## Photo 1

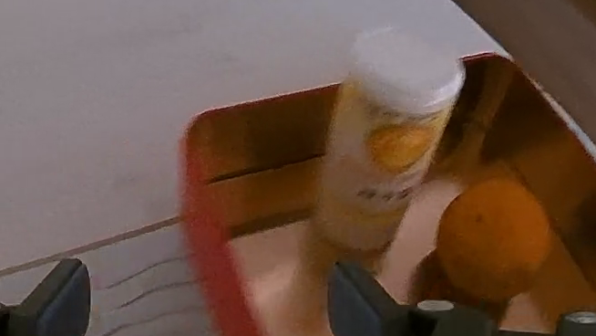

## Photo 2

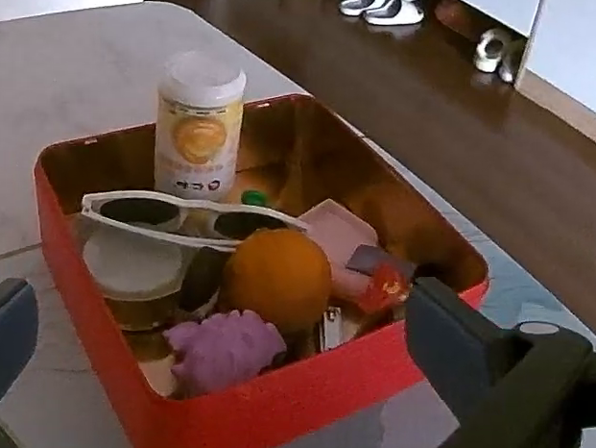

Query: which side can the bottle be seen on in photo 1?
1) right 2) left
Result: 1
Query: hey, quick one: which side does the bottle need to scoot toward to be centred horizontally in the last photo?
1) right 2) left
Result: 1
